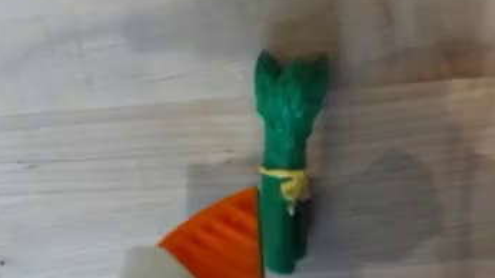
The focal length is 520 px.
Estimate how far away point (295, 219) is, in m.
0.241
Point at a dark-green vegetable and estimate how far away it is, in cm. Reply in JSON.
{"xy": [283, 158], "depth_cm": 23.7}
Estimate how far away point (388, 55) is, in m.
0.248
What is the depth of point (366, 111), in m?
0.253
